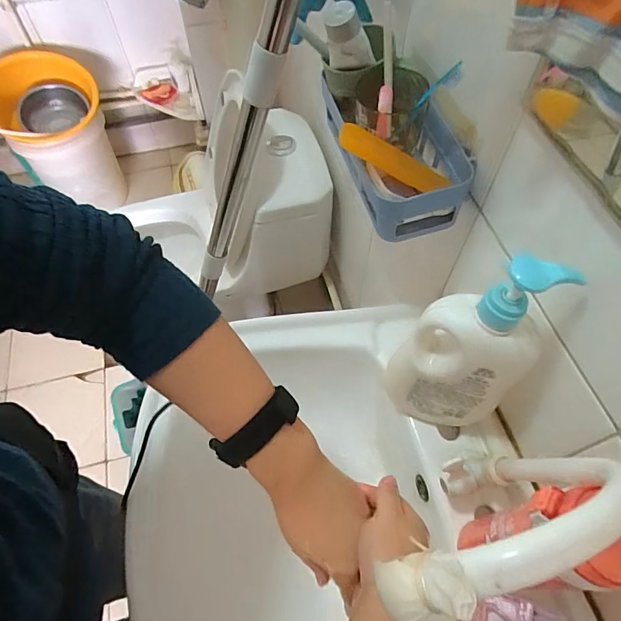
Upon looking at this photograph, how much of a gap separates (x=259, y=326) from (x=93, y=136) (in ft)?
4.757

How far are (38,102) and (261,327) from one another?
1489 mm

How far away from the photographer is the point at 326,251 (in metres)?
1.098

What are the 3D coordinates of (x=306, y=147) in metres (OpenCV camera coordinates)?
(-0.009, -0.382, 1.032)

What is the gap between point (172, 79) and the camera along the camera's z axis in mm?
1729

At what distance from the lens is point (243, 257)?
1110 millimetres

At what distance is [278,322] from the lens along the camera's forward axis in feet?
1.949

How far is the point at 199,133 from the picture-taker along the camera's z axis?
166.2cm

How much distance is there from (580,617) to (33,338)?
1.472m

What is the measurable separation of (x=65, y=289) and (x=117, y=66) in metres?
1.754

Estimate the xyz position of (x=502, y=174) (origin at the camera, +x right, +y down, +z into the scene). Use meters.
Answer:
(0.188, -0.134, 0.434)

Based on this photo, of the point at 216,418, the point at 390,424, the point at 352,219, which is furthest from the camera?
the point at 352,219

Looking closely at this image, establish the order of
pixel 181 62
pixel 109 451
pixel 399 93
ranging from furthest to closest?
pixel 181 62
pixel 109 451
pixel 399 93

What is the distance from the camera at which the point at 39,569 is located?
341 mm

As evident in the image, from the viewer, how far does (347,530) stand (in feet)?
1.104

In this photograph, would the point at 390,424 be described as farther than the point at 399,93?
Yes

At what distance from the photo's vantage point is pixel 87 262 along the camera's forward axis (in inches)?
10.25

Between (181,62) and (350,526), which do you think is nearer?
(350,526)

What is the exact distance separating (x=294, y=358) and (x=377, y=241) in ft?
1.803

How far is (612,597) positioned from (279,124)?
1059 mm

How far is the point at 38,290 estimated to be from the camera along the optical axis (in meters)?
0.264

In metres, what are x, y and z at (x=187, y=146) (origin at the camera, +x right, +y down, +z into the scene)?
(-0.540, -0.718, 1.933)

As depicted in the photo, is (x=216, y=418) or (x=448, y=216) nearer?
(x=216, y=418)
